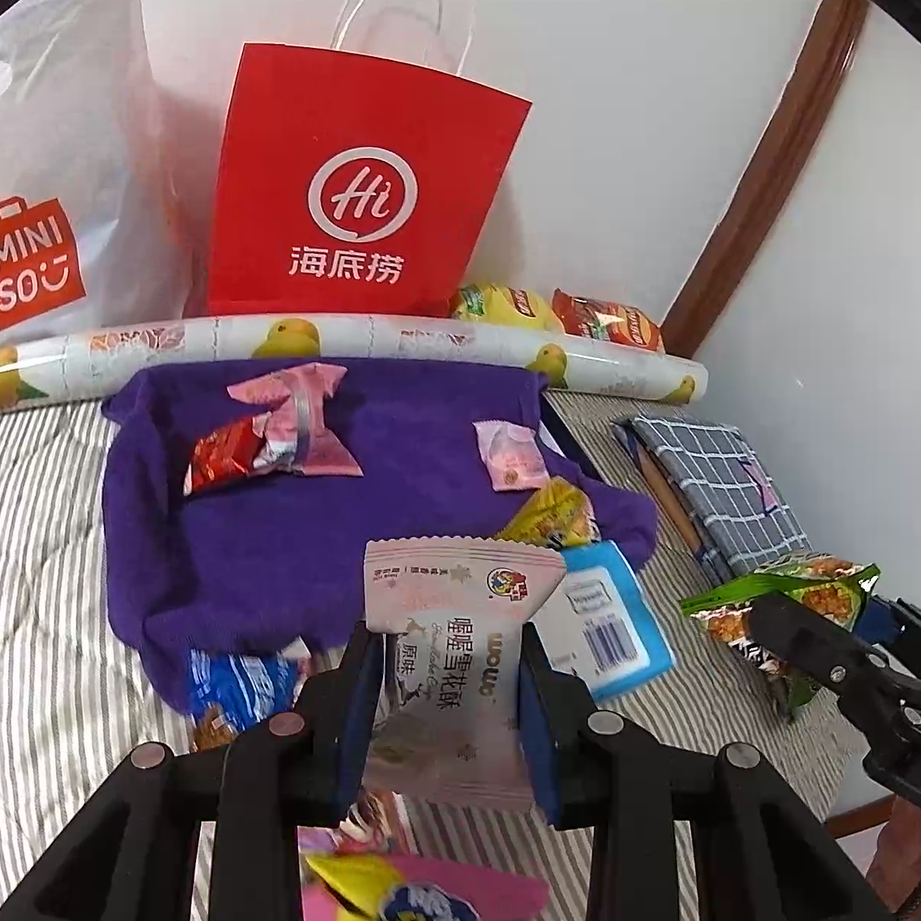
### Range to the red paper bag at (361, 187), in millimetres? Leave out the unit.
286

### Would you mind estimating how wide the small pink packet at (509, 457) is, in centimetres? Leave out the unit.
4.5

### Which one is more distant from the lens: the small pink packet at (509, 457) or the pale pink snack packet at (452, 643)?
small pink packet

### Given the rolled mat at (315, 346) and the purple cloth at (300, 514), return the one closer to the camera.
purple cloth

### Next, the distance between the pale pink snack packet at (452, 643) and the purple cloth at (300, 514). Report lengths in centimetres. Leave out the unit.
20.6

